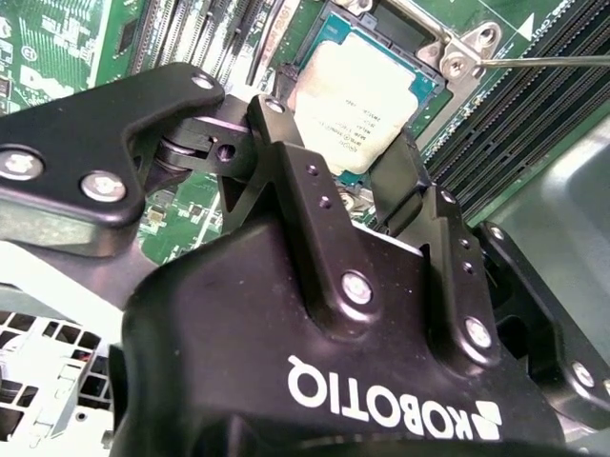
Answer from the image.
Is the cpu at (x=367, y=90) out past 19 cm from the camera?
No.

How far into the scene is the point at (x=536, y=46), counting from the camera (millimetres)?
About 130 mm.

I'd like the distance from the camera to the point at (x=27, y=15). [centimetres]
About 12.7 cm.

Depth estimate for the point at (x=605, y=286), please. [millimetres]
About 128 mm.

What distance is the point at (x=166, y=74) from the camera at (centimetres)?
About 9.2 cm.

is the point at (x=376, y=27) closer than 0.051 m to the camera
No.

